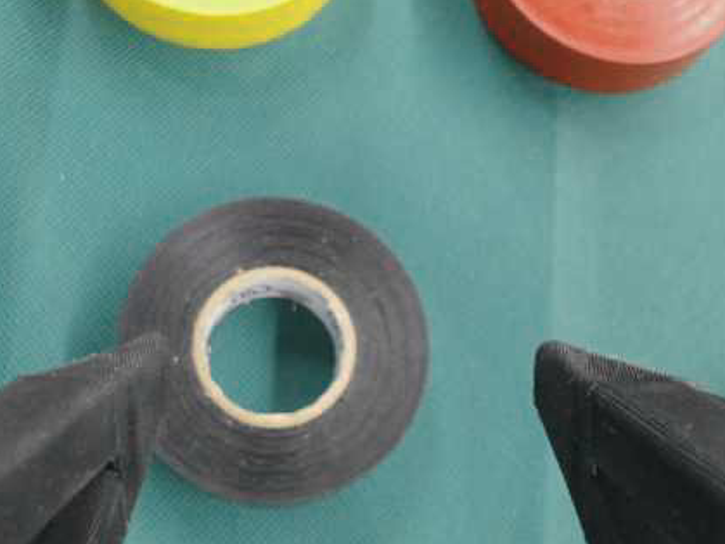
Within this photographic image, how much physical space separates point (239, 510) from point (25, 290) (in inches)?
2.81

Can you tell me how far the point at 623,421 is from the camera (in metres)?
0.129

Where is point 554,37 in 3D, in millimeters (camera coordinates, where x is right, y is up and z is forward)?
(47, 57, 271)

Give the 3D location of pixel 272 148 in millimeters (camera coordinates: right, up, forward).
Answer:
(-22, 30, 273)

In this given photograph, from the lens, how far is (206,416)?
0.775 feet

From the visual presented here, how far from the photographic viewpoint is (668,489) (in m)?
0.117

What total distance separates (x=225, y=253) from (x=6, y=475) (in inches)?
5.59

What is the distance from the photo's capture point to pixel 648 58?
0.273m

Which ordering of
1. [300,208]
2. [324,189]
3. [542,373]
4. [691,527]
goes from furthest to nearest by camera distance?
[324,189] > [300,208] > [542,373] > [691,527]

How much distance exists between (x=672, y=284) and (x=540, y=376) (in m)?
0.125

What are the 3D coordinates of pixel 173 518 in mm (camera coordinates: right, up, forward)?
(-43, -56, 245)

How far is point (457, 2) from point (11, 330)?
0.460ft

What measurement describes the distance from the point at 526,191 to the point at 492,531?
85 mm

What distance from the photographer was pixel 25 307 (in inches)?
9.95

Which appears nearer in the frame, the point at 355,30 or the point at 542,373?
the point at 542,373

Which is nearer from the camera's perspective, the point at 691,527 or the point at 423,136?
the point at 691,527

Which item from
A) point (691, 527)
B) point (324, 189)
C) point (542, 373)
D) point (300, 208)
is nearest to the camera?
point (691, 527)

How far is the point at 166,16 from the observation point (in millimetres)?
264

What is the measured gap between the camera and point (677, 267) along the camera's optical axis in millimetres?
280

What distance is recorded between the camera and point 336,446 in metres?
0.237

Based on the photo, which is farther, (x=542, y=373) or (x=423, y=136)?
(x=423, y=136)

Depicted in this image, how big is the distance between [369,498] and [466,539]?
0.025 metres

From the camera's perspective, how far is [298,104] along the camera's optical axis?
0.907 ft
